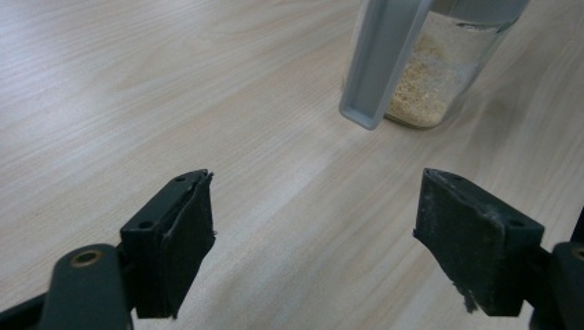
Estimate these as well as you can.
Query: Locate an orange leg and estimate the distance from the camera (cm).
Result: not in the image
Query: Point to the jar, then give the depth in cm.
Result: (430, 68), 14.9 centimeters
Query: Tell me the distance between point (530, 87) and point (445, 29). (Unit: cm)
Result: 13.9 centimeters
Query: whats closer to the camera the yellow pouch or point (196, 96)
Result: no yellow pouch in view
